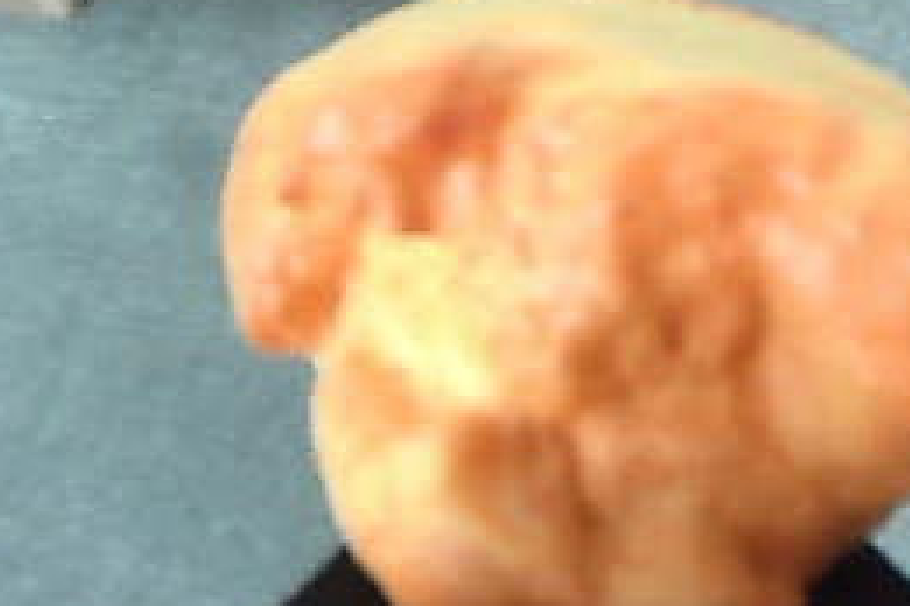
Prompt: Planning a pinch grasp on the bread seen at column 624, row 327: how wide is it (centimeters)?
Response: 4.3 centimeters wide.

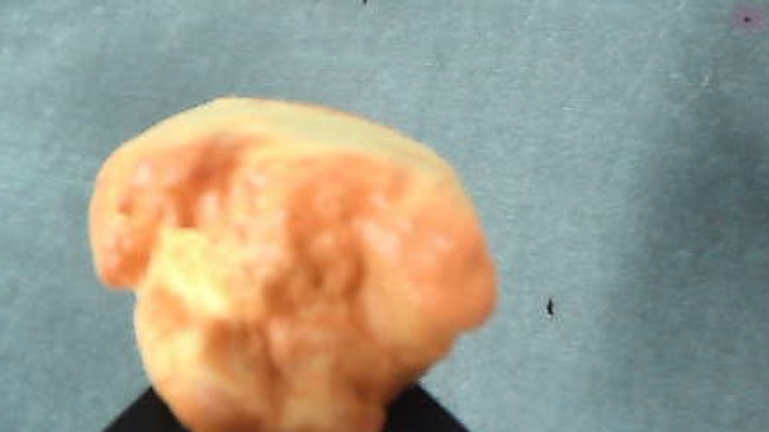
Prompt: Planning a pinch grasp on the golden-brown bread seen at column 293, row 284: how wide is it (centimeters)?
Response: 4.3 centimeters wide.

